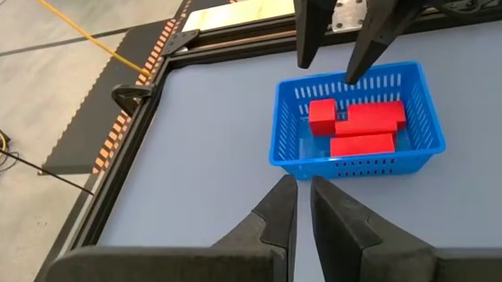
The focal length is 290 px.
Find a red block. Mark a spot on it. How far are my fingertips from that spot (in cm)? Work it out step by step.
Where the fingertips would meet: pixel (301, 192), depth ≈ 11.0 cm
Red block: pixel (323, 107), depth ≈ 32.9 cm
Forward = object depth - fingertip depth = 32.9 - 11.0 = 21.9 cm
Right of the fingertips ≈ 4.4 cm
Down from the fingertips ≈ -5.7 cm
Straight-line distance = √(forward² + right² + down²) = √(21.9² + 4.4² + (-5.7)²) = 23.1 cm
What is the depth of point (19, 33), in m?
3.349
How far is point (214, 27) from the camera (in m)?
0.534
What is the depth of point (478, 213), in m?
0.257
